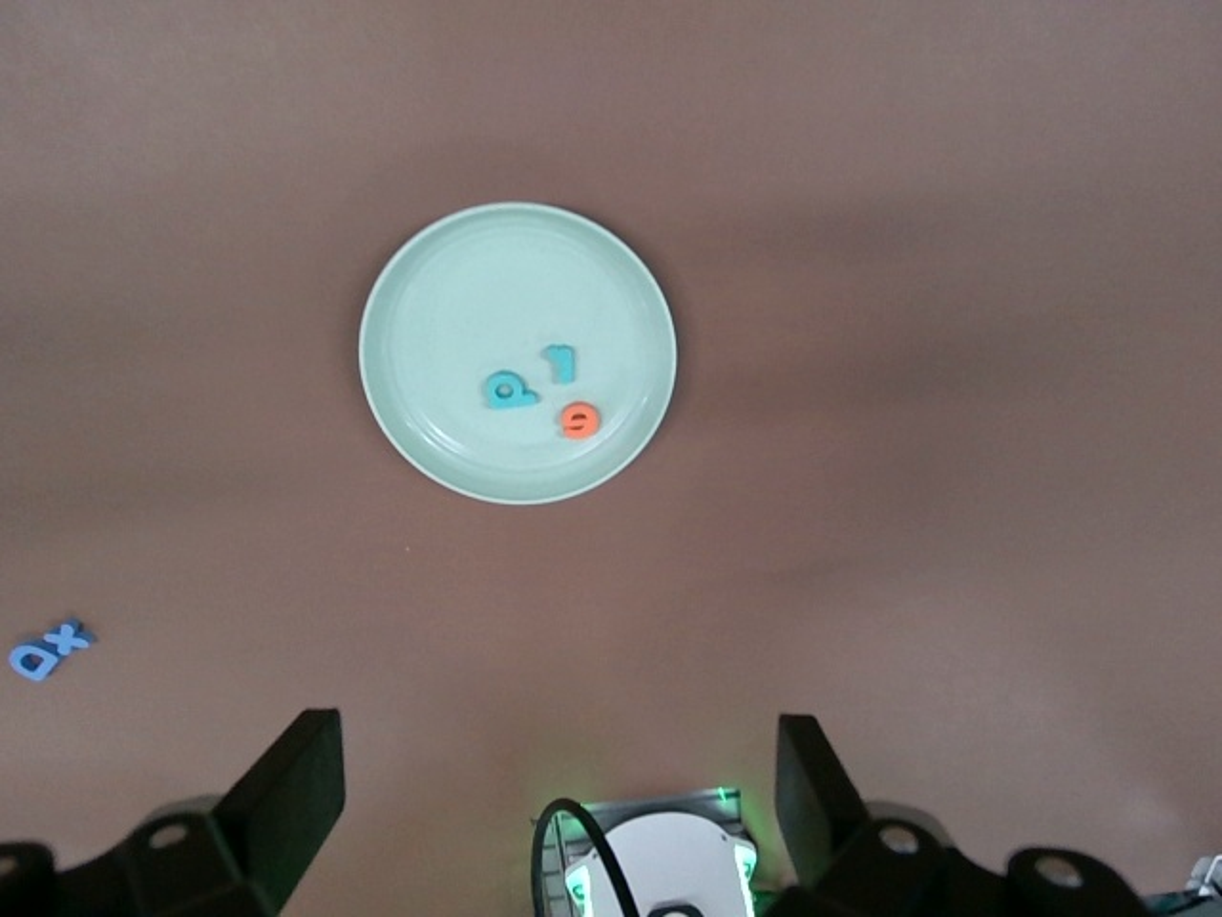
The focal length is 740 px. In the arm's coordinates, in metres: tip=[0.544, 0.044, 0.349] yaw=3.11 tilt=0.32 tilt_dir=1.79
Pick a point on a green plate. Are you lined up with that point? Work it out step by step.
Green plate: at (516, 319)
Going straight down, the gripper lands at: (548, 330)
Error right in the picture ≈ -0.020 m
Error up in the picture ≈ 0.007 m
Picture right, in the arm's axes = (cos(yaw), sin(yaw)) = (cos(3.11), sin(3.11)) = (-1.000, 0.032)
Picture up, in the arm's axes = (-sin(yaw), cos(yaw)) = (-0.032, -1.000)
Move = error right × picture right + error up × picture up = -0.020 × (-1.000, 0.032) + 0.007 × (-0.032, -1.000) = (0.020, -0.008) m
New position = tip + move = (0.544, 0.044) + (0.020, -0.008) = (0.564, 0.036) m
Length of the move = √(0.020² + (-0.008)²) = 0.022 m
Lined up (within 0.02 m)? 0.022 ≥ 0.02, so no
